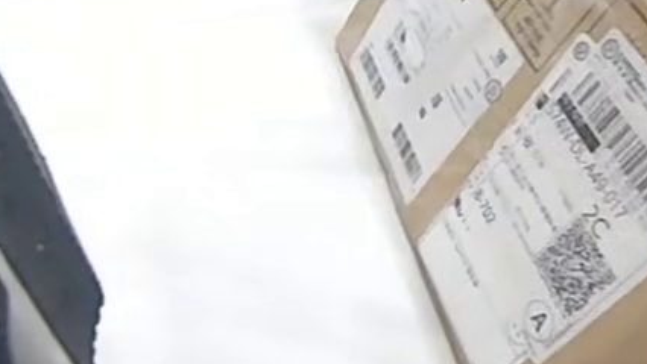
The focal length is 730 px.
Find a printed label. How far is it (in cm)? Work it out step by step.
Position in the image: (567, 213)
Endpoints: (496, 146), (626, 293)
Span in the image = √((626 - 496)² + (293 - 146)²) = 196 px
Actual span ≈ 7.5 cm
Depth = focal length × actual span / span in the image = 730 × 7.5 / 196 = 27.9 cm
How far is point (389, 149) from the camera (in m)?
0.358
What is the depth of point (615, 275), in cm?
23.9
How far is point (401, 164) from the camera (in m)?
0.348
